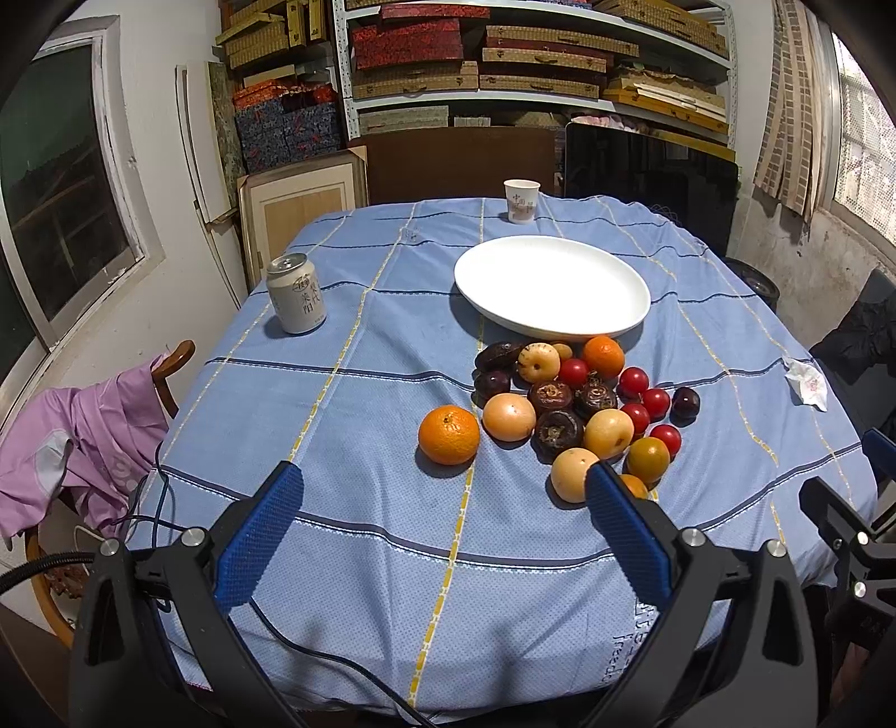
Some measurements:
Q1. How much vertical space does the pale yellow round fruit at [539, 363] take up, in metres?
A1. 0.033

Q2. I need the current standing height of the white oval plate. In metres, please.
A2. 0.035

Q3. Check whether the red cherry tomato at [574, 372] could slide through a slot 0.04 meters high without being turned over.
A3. Yes

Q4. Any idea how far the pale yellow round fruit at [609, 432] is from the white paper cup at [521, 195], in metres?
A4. 0.525

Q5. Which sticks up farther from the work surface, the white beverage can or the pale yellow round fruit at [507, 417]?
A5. white beverage can

